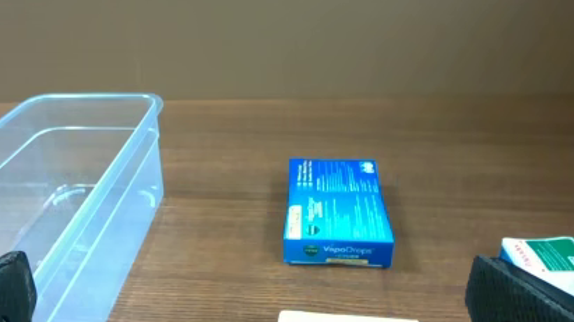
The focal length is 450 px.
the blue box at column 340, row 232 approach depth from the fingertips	7.9 inches
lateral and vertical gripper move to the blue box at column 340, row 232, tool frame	right: 2.2 inches, down: 6.1 inches
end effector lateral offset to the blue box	right: 2.2 inches
